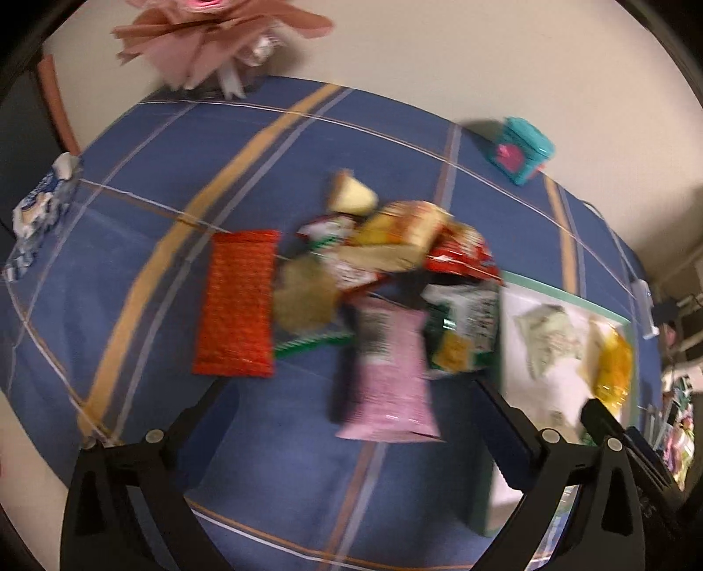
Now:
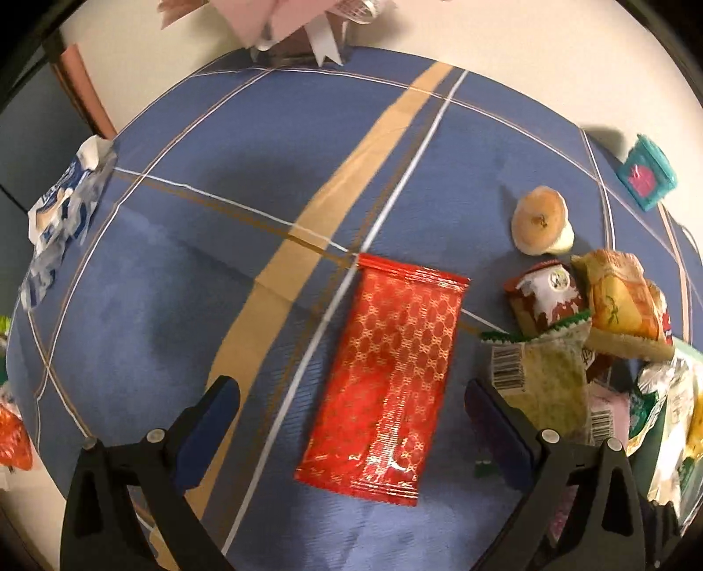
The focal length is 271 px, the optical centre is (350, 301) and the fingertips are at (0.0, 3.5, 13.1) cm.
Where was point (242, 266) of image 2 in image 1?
[150, 239]
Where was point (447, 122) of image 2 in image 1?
[304, 135]
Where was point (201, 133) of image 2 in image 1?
[140, 155]
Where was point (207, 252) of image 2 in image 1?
[134, 233]
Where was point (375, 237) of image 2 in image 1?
[228, 215]
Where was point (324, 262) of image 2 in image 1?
[196, 232]
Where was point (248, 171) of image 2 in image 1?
[163, 182]
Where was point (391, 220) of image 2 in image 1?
[241, 204]
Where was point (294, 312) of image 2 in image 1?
[175, 261]
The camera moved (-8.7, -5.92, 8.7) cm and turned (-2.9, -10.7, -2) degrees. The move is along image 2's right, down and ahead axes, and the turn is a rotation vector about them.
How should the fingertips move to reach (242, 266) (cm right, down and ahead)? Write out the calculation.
In image 1: (150, 239)
Lens distortion: too large to triangulate
Estimated depth ≈ 15.0 cm
Right of the camera ≈ -6.4 cm
Down from the camera ≈ -2.1 cm
Offset = (right, down, depth) - fingertips = (-6.4, -2.1, 15.0) - (0.0, 3.5, 13.1) = (-6.4, -5.6, 1.9) cm
Would the fingertips close on that exact spot? no
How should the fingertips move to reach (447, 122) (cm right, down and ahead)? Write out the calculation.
In image 1: (304, 135)
Lens distortion: too large to triangulate
Estimated depth ≈ 19.8 cm
Right of the camera ≈ 9.0 cm
Down from the camera ≈ -16.6 cm
Offset = (right, down, depth) - fingertips = (9.0, -16.6, 19.8) - (0.0, 3.5, 13.1) = (9.0, -20.1, 6.7) cm
Would the fingertips close on that exact spot? no
